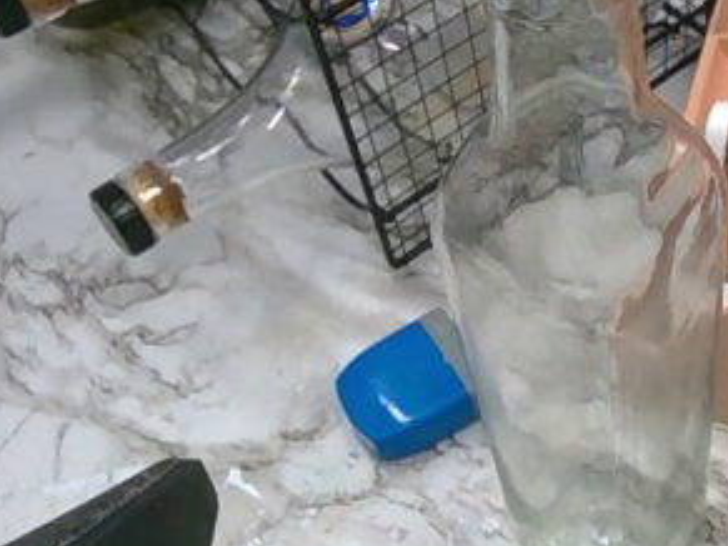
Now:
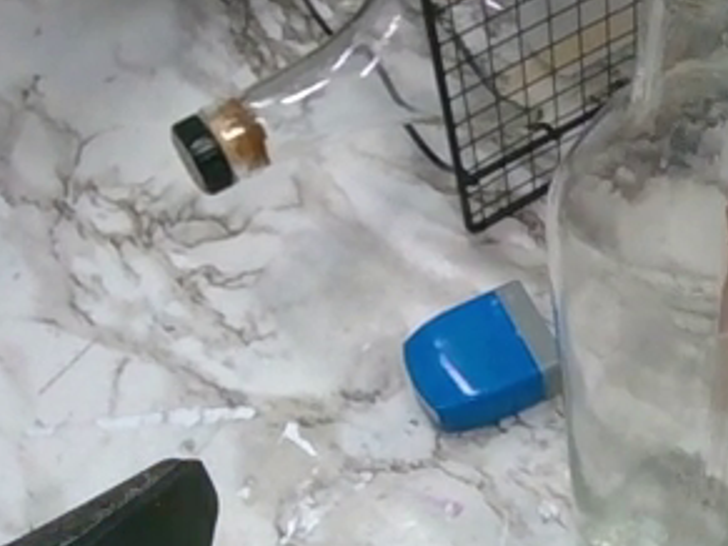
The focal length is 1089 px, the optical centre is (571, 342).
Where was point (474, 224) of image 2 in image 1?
[395, 259]
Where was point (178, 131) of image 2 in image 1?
[96, 197]
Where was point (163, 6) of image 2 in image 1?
[76, 79]
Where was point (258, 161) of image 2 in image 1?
[178, 218]
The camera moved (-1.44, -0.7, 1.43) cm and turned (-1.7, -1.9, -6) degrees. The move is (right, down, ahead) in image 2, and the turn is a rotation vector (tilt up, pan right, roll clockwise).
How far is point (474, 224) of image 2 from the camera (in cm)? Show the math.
In image 1: (395, 259)
Lens distortion: small
With the camera's turn undone = (395, 259) rotated by (1.7, 1.9, 6) degrees = (443, 211)
Shift in x = 443 − 474 = -31 px
Pixels from centre = 443 − 571 = -128 px
Depth = (focal length × move right − pixels from centre × move ahead) / shift = (1089 × (-1.44) − (-128) × 1.43) / (-31) = (-1568.16 − (-183.04)) / (-31) = -1385.12 / (-31) = 44.7 cm
